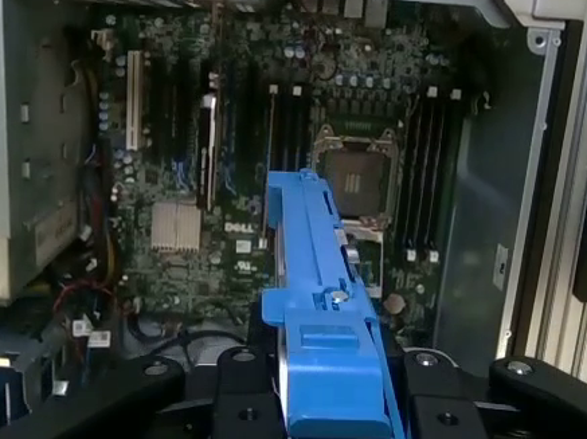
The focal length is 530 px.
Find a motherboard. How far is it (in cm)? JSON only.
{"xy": [222, 94], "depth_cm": 42.8}
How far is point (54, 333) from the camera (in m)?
0.439
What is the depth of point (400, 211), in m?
0.499
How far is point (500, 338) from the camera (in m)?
0.366
